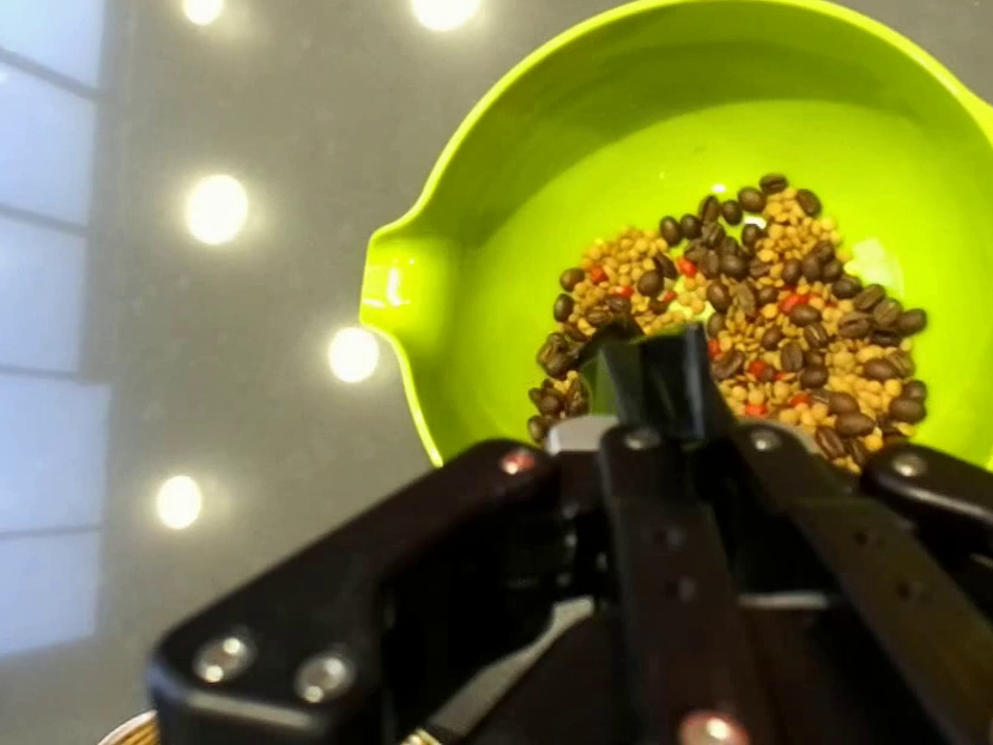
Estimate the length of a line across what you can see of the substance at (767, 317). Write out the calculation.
Physical size ≈ 13.1 cm
Edges: (557, 297), (917, 332)
Size in the image = √((917 - 557)² + (332 - 297)²) = 362 px
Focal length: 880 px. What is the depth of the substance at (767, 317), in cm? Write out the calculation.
Distance from the camera = focal length · physical size / size in the image = 880 · 13.1 / 362 = 31.8 cm
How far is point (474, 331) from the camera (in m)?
0.34
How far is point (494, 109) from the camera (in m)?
0.30
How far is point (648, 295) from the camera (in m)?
0.34
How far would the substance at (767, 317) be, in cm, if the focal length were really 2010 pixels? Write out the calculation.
Distance from the camera = focal length · physical size / size in the image = 2010 · 13.1 / 362 = 72.7 cm
